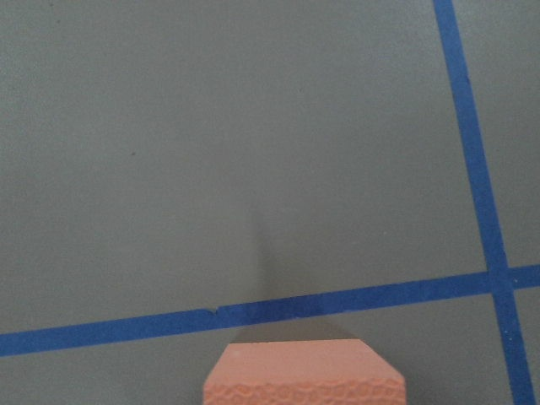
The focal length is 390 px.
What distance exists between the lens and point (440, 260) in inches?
7.27

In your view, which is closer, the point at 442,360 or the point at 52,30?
the point at 442,360

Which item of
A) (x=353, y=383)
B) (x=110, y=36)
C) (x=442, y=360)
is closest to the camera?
(x=353, y=383)

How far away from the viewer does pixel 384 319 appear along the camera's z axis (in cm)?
18.1

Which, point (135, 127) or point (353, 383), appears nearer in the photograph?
point (353, 383)

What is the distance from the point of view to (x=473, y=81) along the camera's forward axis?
19.7cm

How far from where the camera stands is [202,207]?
0.19 meters

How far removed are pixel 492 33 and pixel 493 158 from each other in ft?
0.22

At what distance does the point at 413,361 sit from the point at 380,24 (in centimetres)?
16.6

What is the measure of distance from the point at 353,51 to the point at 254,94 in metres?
0.06

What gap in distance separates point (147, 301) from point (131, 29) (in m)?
0.14

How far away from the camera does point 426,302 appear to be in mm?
182

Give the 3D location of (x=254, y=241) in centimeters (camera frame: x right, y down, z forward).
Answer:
(-0.7, 1.8, 18.6)

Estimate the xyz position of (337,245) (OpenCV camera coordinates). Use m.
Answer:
(0.032, 0.019, 0.186)

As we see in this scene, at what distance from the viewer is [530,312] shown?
181 mm

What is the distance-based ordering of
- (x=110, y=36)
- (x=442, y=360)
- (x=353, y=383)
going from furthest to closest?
(x=110, y=36) > (x=442, y=360) > (x=353, y=383)

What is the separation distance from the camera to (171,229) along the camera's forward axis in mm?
187

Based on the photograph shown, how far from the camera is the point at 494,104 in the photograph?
0.639 ft

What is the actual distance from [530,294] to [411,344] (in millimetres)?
61

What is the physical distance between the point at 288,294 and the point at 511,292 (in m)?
0.10

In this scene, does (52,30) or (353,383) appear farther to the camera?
(52,30)

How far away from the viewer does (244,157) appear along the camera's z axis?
19.2 centimetres

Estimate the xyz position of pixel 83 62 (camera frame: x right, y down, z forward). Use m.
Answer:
(-0.095, -0.072, 0.199)
